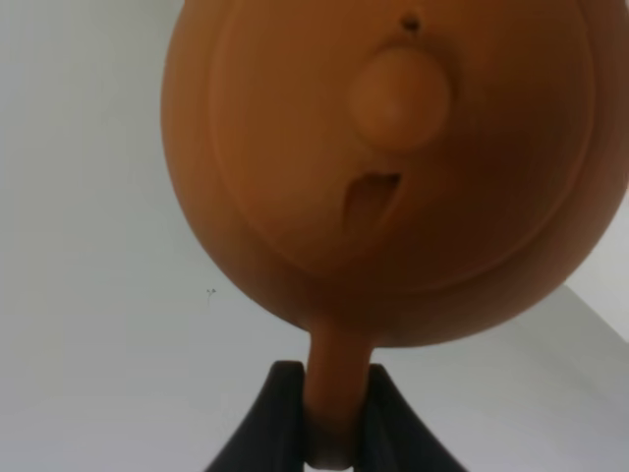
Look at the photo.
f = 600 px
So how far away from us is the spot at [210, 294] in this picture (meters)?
~0.373 m
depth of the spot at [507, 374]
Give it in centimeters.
~37.4 cm
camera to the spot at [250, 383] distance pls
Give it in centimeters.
~37.0 cm
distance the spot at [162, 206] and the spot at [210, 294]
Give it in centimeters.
~6.3 cm
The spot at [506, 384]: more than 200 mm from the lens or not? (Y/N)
Y
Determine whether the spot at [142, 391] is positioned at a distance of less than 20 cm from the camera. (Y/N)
N
